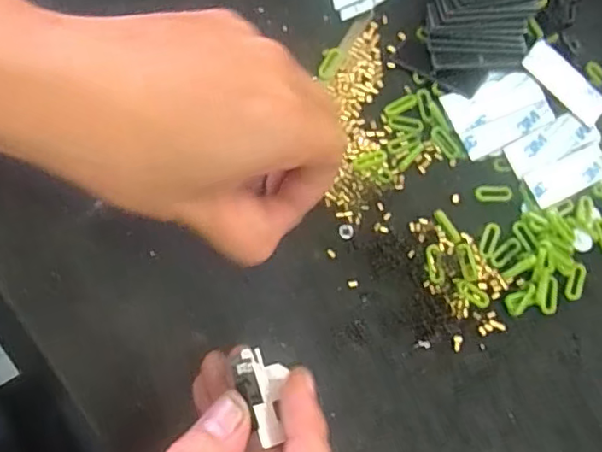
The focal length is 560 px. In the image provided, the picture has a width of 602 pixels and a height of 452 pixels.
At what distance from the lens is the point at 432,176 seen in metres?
0.298

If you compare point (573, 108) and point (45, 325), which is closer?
point (45, 325)

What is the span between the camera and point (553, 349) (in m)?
0.285

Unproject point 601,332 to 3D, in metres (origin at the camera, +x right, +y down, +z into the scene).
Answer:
(0.153, 0.054, 0.288)

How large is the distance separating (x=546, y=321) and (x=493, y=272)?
0.118ft

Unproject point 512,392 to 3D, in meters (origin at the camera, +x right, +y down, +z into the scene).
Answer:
(0.105, 0.082, 0.279)

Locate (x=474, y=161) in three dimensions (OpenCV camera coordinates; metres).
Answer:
(0.092, -0.034, 0.299)

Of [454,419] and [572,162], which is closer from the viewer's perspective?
[454,419]

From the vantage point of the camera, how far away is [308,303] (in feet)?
0.917

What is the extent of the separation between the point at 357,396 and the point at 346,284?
5.4 centimetres

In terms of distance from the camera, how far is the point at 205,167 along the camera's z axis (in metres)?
0.197

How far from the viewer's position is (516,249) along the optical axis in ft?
0.956

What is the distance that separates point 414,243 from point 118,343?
0.157 meters

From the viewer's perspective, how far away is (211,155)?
0.193 m

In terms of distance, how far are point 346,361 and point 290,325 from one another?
0.107 ft

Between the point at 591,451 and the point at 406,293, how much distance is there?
11.7 centimetres

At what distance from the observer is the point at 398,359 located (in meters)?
0.278

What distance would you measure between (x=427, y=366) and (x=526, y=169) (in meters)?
0.117

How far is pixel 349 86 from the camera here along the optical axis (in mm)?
304

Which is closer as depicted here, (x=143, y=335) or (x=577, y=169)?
(x=143, y=335)

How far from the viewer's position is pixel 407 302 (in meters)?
0.283
